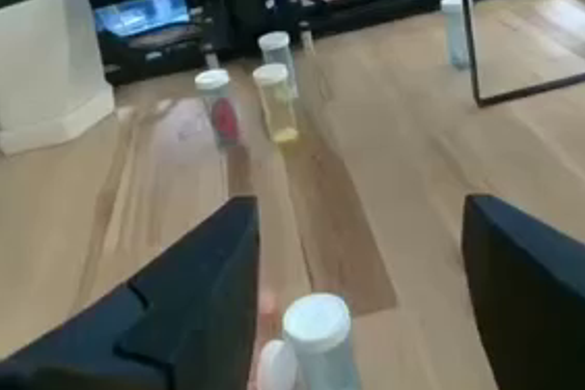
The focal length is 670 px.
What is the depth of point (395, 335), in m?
0.33
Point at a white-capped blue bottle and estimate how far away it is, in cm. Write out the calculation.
Position in the image: (316, 322)
Edges: (302, 375), (355, 366)
Size in the image = sqrt((355 - 302)^2 + (375 - 366)^2) = 54 px
Actual size ≈ 2.1 cm
Distance from the camera = focal length * actual size / size in the image = 670 * 2.1 / 54 = 26.1 cm
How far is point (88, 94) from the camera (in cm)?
65.3
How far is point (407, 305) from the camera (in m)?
0.35
